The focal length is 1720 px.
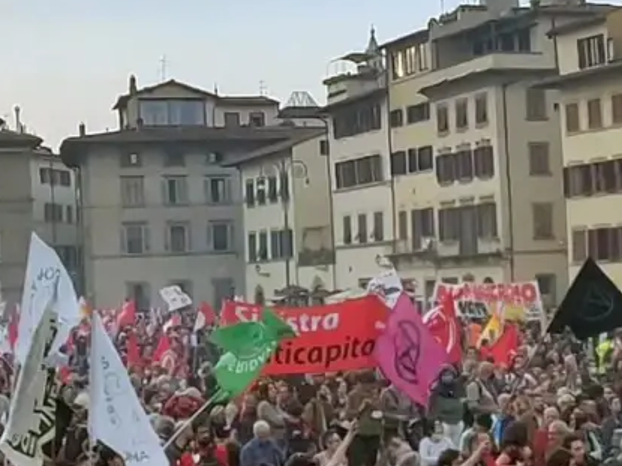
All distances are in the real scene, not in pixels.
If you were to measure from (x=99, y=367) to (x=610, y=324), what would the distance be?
373 inches

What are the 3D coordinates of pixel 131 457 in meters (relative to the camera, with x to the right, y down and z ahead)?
(-1.15, 1.44, 10.97)

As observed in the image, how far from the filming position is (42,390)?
1123cm

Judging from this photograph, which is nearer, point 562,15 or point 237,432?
point 237,432

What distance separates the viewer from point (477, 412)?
1939 centimetres

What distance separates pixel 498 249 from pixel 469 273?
250 cm

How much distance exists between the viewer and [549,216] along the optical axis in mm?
64833

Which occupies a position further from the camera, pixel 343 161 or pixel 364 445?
pixel 343 161

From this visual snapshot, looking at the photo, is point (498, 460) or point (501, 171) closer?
point (498, 460)

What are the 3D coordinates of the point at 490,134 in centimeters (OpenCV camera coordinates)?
(673, -371, 6497)

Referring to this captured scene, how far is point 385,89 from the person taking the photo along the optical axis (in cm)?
7323

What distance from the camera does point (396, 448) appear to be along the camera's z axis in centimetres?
1566

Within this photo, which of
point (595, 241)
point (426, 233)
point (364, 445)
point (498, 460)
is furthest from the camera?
point (426, 233)

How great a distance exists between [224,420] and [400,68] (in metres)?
54.5

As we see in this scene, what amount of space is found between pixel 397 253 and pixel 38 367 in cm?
6180

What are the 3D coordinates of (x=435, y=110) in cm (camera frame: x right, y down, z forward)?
(496, -491, 6913)

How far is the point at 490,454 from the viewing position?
36.9 feet

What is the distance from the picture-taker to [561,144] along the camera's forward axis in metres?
64.0

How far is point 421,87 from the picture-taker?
6929 centimetres

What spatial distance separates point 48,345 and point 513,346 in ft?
53.7

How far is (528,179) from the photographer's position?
212ft

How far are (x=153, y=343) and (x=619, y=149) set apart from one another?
26.9m

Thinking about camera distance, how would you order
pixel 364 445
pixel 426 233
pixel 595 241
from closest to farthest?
pixel 364 445 < pixel 595 241 < pixel 426 233
